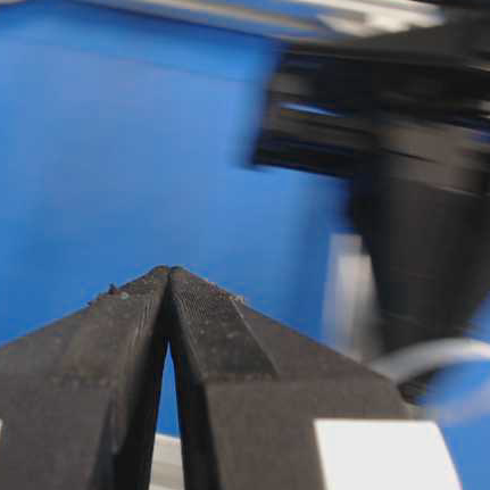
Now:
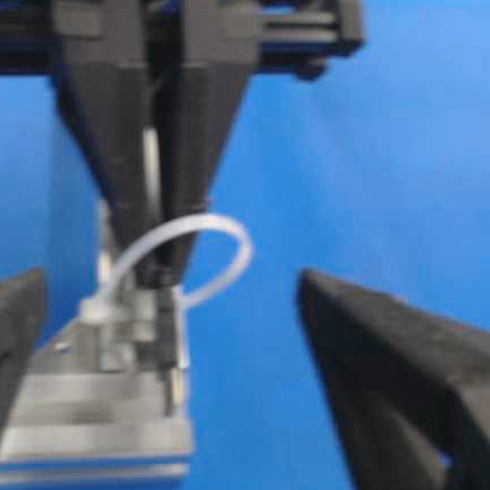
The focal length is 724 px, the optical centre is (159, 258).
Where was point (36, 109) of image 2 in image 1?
[291, 196]
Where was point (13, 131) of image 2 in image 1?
[267, 212]
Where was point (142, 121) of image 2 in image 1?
[456, 245]
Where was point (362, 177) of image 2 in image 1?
out of view
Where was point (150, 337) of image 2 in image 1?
hidden
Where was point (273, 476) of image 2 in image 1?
out of view
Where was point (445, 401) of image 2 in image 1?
on the gripper
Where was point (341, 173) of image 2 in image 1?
out of view
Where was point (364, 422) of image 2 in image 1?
on the gripper
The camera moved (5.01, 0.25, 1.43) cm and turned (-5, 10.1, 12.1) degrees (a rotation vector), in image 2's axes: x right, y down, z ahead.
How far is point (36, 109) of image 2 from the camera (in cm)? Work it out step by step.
Same point in image 1: (291, 196)
Lens distortion: small
With the camera's turn undone = (291, 196) rotated by (5, -10.1, -12.1) degrees = (141, 120)
Shift in x = 141 - 36 = 105 px
Pixels from centre = 141 - 159 = -18 px
Depth = (focal length × move right - pixels from centre × move ahead) / shift = (724 × 5.01 - (-18) × 1.43) / 105 = (3627.24 - (-25.74)) / 105 = 3652.98 / 105 = 34.8 cm
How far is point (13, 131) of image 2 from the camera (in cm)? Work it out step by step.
Same point in image 1: (267, 212)
Lens distortion: small
With the camera's turn undone = (267, 212) rotated by (5, -10.1, -12.1) degrees = (121, 141)
Shift in x = 121 - 13 = 108 px
Pixels from centre = 121 - 159 = -38 px
Depth = (focal length × move right - pixels from centre × move ahead) / shift = (724 × 5.01 - (-38) × 1.43) / 108 = (3627.24 - (-54.34)) / 108 = 3681.58 / 108 = 34.1 cm
